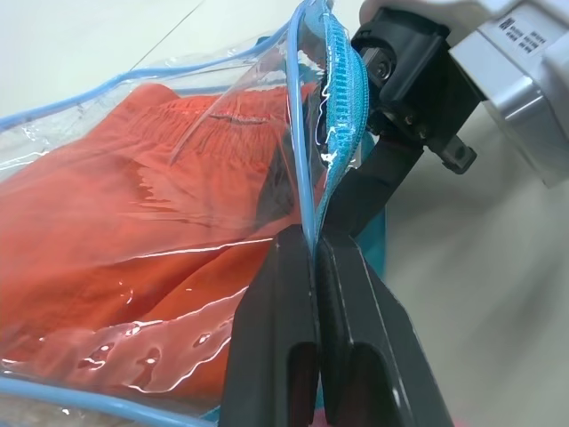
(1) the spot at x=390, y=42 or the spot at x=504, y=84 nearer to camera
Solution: The spot at x=504, y=84.
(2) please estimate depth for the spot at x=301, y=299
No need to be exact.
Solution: About 0.06 metres.
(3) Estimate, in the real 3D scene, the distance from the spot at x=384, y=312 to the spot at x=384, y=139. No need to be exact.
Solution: About 0.11 metres.
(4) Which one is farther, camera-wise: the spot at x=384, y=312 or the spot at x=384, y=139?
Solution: The spot at x=384, y=139.
